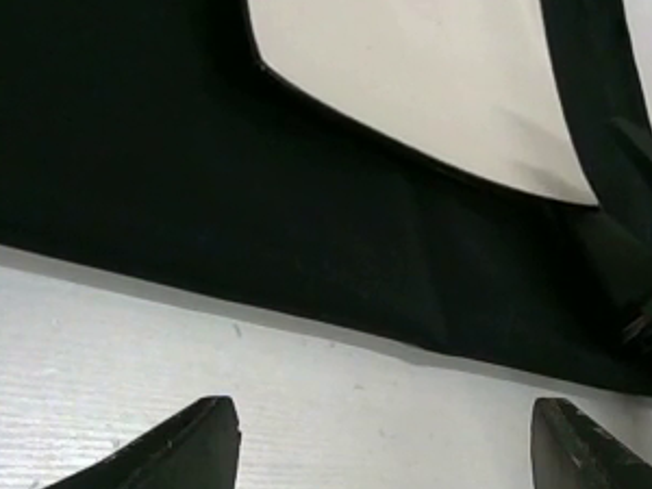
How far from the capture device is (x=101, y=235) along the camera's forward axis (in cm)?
27.8

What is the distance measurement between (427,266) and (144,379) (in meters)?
0.143

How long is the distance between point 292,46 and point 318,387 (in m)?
0.137

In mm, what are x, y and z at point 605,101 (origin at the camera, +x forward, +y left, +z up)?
(554, -185, 95)

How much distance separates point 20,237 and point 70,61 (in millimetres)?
65

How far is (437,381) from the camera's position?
36.6cm

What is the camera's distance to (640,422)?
17.90 inches

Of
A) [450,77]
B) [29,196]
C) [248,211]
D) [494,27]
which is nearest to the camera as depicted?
[29,196]

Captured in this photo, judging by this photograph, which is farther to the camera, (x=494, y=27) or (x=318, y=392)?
(x=494, y=27)

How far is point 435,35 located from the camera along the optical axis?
0.438 meters

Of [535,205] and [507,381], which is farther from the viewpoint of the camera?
[535,205]

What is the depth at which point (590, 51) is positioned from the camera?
0.569m

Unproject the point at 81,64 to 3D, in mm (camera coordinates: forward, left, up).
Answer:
(297, 79, 58)

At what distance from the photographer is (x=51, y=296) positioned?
0.895 ft

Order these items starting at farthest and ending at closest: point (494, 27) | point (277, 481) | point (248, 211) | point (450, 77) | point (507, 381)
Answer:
point (494, 27) → point (450, 77) → point (507, 381) → point (248, 211) → point (277, 481)

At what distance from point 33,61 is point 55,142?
2.7 centimetres

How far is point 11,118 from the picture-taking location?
27.1cm

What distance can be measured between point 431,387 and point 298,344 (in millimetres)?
70

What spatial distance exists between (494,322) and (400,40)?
14.2cm

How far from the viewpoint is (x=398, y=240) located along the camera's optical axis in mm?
369

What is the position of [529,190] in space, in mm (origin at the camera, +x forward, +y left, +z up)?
(428, -104, 27)

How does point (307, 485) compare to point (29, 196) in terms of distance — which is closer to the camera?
point (29, 196)

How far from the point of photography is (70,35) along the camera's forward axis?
0.299 m
